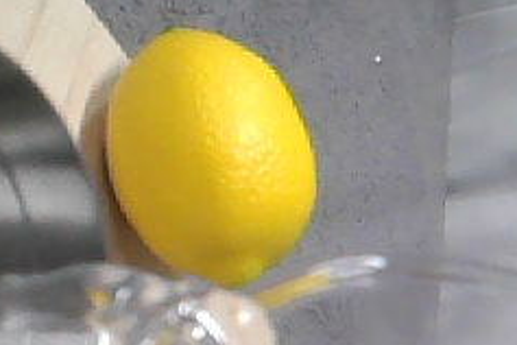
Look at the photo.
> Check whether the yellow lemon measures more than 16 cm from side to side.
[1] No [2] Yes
[1]
